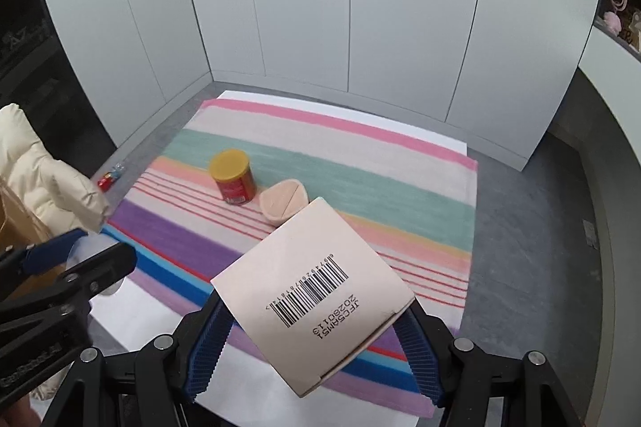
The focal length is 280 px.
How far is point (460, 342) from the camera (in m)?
0.072
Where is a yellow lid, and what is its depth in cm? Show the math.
Pixel: (229, 164)
Endpoints: (210, 174), (247, 156)
Size in pixels = sqrt((247 - 210)^2 + (174 - 156)^2) = 41 px
Actual size: about 5.6 cm
Distance from the camera = focal length * actual size / size in pixels = 280 * 5.6 / 41 = 38.2 cm
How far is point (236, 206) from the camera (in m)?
0.392
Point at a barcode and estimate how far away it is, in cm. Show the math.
Pixel: (328, 277)
Endpoints: (278, 316), (339, 266)
Size in pixels = sqrt((339 - 278)^2 + (316 - 266)^2) = 79 px
Actual size: about 2.5 cm
Distance from the camera = focal length * actual size / size in pixels = 280 * 2.5 / 79 = 8.9 cm
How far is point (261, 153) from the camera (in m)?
0.449
